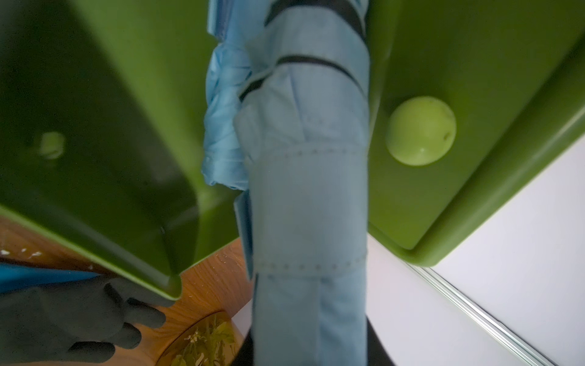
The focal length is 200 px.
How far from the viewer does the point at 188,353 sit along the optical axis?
0.387 meters

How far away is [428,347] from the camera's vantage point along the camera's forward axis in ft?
1.734

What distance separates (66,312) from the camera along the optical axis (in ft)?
0.569

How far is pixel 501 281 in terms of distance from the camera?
46.4 centimetres

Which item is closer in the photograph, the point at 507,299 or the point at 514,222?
the point at 514,222

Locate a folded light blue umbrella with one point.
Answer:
(310, 190)

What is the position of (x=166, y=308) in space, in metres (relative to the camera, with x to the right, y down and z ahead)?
(-0.213, 0.186, 0.325)

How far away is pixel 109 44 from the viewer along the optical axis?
119mm

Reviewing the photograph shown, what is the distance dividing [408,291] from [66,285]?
0.719 m

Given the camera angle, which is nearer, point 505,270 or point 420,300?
point 505,270

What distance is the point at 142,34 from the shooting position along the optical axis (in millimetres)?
124

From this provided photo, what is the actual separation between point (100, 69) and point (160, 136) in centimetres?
5.2

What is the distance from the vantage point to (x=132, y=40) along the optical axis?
0.123m

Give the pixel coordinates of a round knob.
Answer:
(420, 130)

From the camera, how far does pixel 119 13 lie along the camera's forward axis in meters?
0.114

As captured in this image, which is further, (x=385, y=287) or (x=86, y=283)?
(x=385, y=287)

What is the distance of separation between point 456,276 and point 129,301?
0.688 meters

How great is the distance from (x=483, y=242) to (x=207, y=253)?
0.560 m

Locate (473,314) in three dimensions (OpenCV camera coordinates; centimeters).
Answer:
(46.8, 32.9, 54.9)
